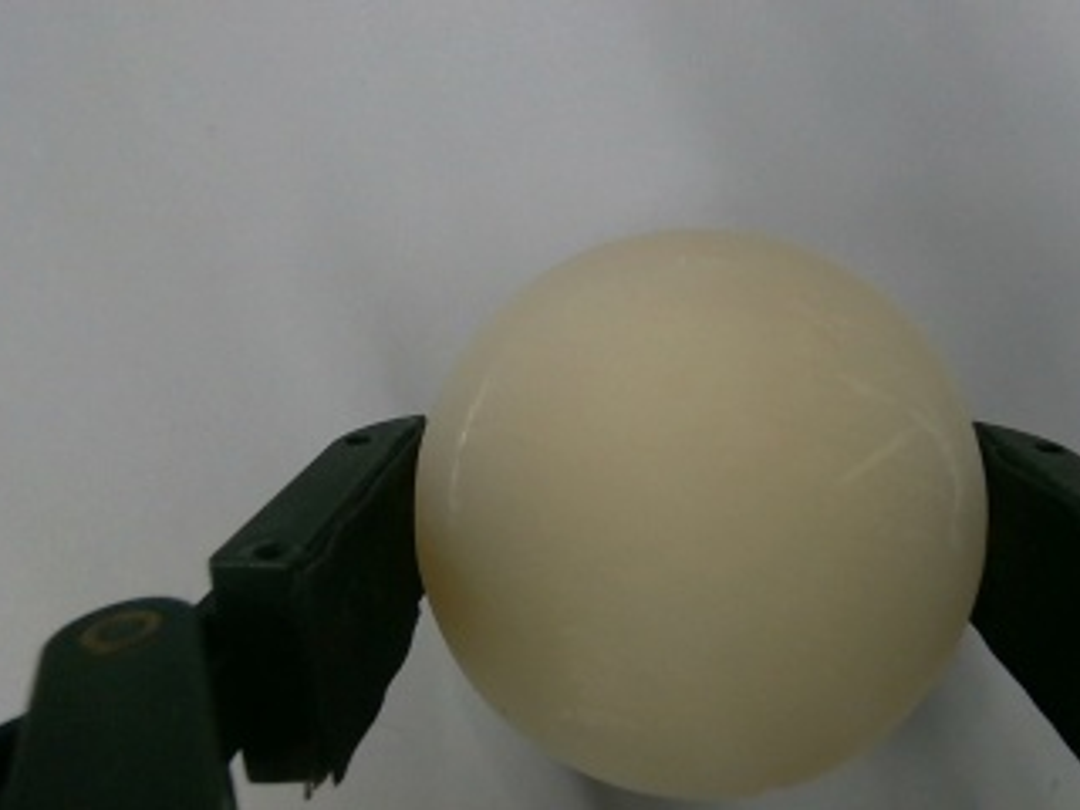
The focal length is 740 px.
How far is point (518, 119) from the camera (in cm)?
11.3
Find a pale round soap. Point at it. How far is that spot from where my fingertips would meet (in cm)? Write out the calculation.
Where the fingertips would meet: pixel (674, 447), depth ~ 11.2 cm
Pale round soap: pixel (703, 480), depth ~ 7.3 cm
Ahead = object depth - fingertip depth = 7.3 - 11.2 = -3.9 cm
Right of the fingertips ~ 0.0 cm
Down from the fingertips ~ 0.1 cm
Distance = sqrt(ahead**2 + right**2 + down**2) = sqrt((-3.9)**2 + 0.0**2 + 0.1**2) = 3.9 cm
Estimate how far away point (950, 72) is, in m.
0.111
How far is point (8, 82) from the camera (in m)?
0.114
